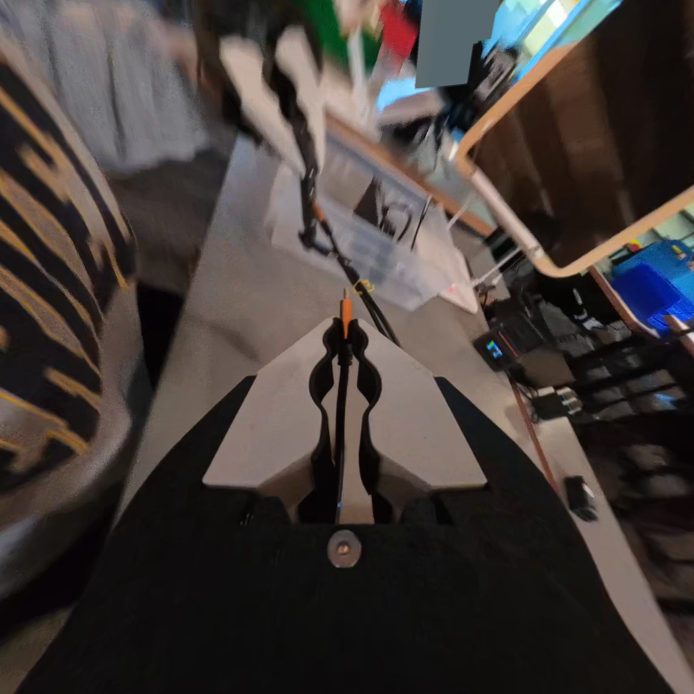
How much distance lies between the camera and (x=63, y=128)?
16.6 centimetres

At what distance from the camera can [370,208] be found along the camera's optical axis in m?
0.492

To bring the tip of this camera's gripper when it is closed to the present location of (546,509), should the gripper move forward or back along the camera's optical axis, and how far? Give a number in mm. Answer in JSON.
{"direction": "back", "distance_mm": 94}

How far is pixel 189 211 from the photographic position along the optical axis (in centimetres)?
128.2

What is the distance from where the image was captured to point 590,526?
0.481 metres

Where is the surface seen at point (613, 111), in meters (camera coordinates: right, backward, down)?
(0.431, -0.470, -0.381)

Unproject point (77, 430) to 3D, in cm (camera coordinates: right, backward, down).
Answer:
(-15.9, -17.2, 5.0)

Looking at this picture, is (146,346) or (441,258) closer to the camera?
(146,346)

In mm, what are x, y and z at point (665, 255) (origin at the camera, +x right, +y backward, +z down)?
(1792, -1639, -516)

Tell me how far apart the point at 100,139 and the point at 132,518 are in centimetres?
36.1

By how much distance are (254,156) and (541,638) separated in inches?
24.28

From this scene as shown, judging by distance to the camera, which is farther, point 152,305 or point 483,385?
point 483,385

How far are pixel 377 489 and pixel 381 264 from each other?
0.395m

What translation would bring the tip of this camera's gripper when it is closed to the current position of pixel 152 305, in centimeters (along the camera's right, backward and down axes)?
(-29.4, -28.8, -5.0)

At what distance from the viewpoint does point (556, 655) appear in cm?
3.9

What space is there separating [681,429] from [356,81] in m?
1.878

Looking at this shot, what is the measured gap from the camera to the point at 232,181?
1.440ft

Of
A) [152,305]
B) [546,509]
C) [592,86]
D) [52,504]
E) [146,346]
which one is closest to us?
[546,509]

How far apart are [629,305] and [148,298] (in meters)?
2.111

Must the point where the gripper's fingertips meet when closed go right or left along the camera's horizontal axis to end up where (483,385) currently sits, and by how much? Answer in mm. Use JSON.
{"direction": "right", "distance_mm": 248}

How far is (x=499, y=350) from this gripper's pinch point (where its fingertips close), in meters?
0.490

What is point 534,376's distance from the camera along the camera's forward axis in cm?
62.6

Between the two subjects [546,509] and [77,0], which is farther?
[77,0]

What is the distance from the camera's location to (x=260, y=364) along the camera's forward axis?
1.041 feet

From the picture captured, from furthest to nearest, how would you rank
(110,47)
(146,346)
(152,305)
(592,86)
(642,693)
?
1. (592,86)
2. (152,305)
3. (146,346)
4. (110,47)
5. (642,693)

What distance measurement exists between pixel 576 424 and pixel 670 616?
3.560 feet

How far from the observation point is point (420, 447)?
0.238 feet
